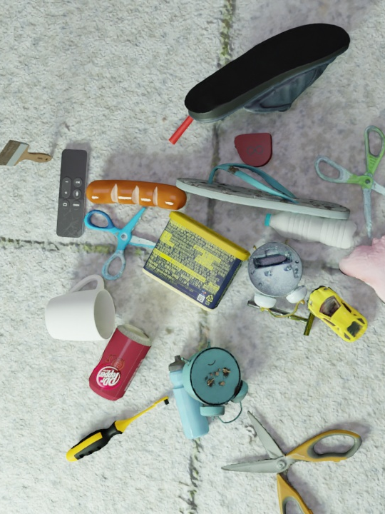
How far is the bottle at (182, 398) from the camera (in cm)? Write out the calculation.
Edge pixels: (175, 356), (202, 436)
True span ≈ 13.4 cm
Apparent span = √((202 - 175)² + (436 - 356)²) = 84 px
Focal length ≈ 650 px
Distance = focal length · true span / apparent span = 650 · 13.4 / 84 = 103.7 cm
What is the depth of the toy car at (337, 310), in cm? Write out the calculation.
Edge pixels: (310, 292), (362, 335)
True span ≈ 10.1 cm
Apparent span = √((362 - 310)² + (335 - 292)²) = 67 px
Distance = focal length · true span / apparent span = 650 · 10.1 / 67 = 98.0 cm
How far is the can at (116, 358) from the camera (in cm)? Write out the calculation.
Edge pixels: (138, 328), (100, 396)
True span ≈ 12.4 cm
Apparent span = √((138 - 100)² + (396 - 328)²) = 78 px
Distance = focal length · true span / apparent span = 650 · 12.4 / 78 = 103.3 cm
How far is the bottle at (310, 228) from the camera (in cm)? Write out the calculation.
Edge pixels: (264, 223), (355, 236)
True span ≈ 14.0 cm
Apparent span = √((355 - 264)² + (236 - 223)²) = 92 px
Distance = focal length · true span / apparent span = 650 · 14.0 / 92 = 98.9 cm
